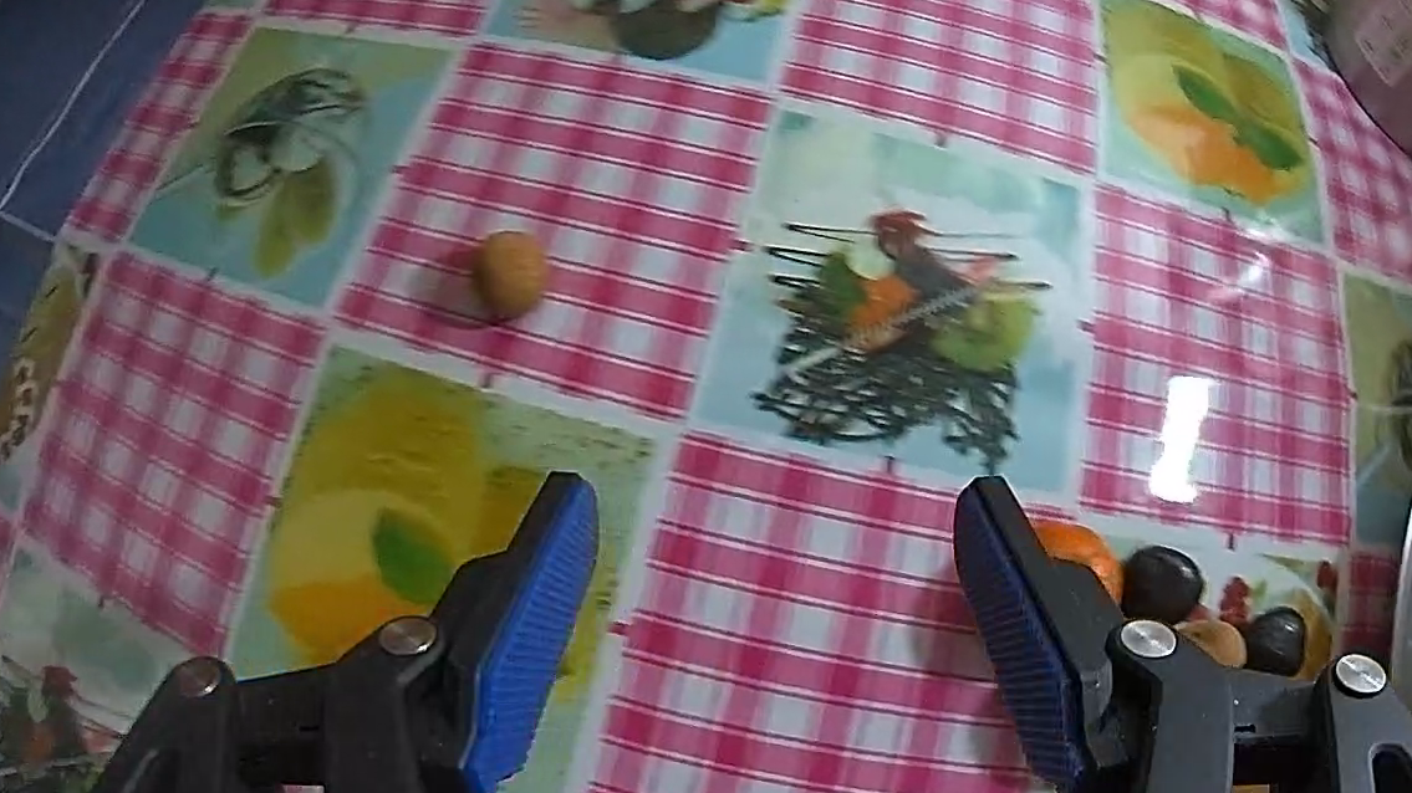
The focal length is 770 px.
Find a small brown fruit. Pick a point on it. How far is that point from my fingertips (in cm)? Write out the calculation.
Where the fingertips would meet: at (767, 485), depth ≈ 13.1 cm
Small brown fruit: at (509, 271), depth ≈ 21.5 cm
Forward = object depth − fingertip depth = 21.5 − 13.1 = 8.4 cm
Right of the fingertips ≈ -7.5 cm
Down from the fingertips ≈ -3.9 cm
Total distance = √(forward² + right² + down²) = √(8.4² + (-7.5)² + (-3.9)²) = 11.9 cm
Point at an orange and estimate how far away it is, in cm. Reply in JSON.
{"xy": [1082, 541], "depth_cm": 18.6}
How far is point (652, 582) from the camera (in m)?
0.201
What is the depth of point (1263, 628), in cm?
18.3
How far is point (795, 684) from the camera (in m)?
0.191
